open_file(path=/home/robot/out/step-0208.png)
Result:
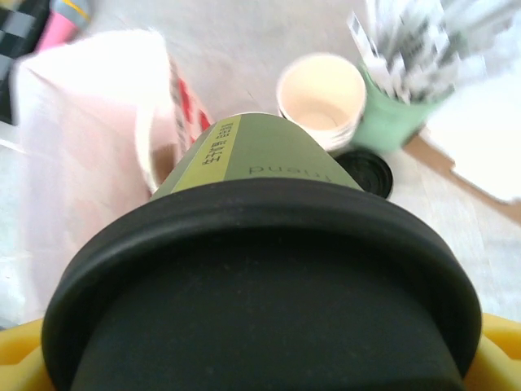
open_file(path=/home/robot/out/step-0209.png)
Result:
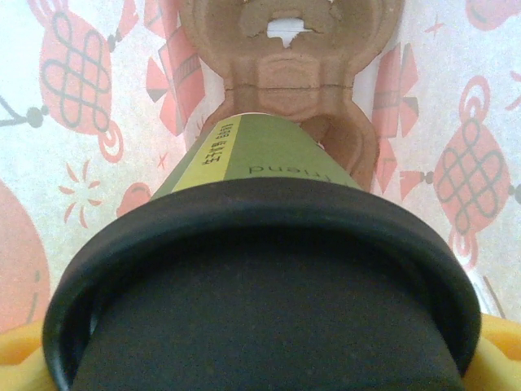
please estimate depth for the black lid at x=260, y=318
Depth: 4.5 cm.
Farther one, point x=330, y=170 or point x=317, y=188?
Point x=330, y=170 is more distant.
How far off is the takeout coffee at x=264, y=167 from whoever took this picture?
Approximately 6.8 cm.
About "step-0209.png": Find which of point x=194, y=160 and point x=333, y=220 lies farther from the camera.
The farther one is point x=194, y=160.
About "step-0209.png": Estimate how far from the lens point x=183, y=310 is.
4.8 cm, roughly.
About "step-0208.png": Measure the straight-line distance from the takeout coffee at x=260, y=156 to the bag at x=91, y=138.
30.3 cm or so.
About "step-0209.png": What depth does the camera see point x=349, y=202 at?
5.2 cm, roughly.
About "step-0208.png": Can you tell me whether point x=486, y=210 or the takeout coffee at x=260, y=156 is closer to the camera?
The nearer one is the takeout coffee at x=260, y=156.
